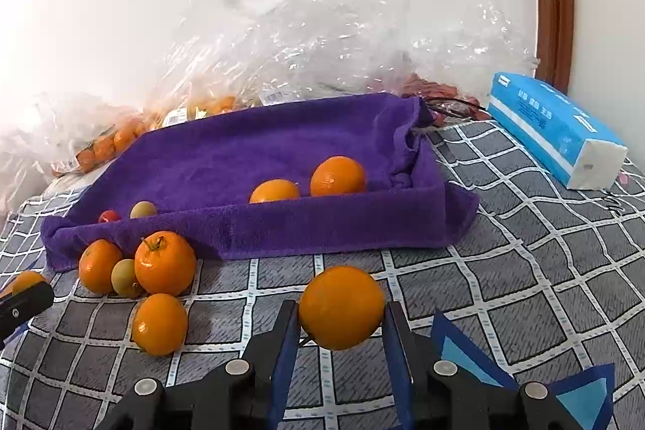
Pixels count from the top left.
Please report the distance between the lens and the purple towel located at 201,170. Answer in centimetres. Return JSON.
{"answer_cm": 29.5}
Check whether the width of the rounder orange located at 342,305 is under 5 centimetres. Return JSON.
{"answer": true}
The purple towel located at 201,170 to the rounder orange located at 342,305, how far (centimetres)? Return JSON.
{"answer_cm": 25.8}
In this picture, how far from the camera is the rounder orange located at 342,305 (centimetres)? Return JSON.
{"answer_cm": 10.3}
